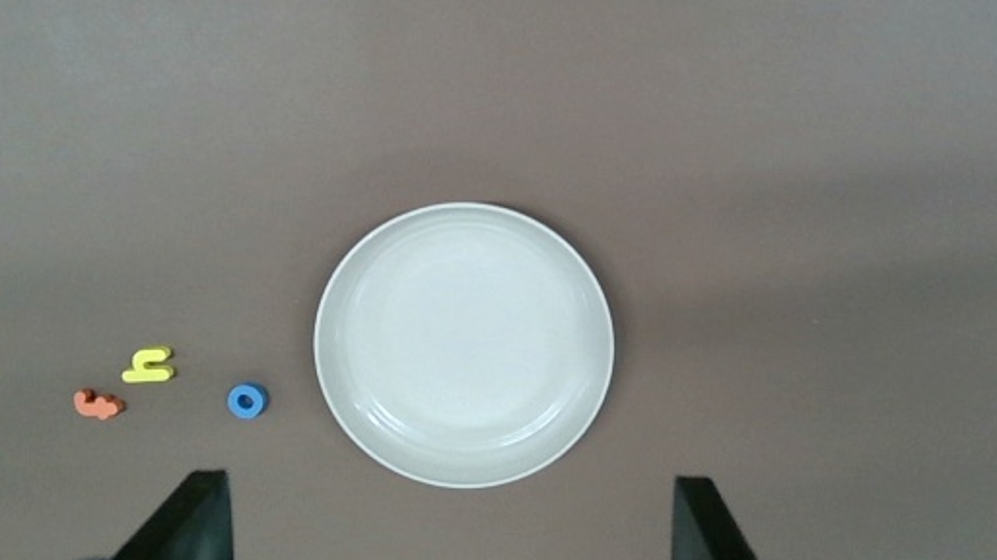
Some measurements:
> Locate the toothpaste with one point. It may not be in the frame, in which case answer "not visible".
not visible
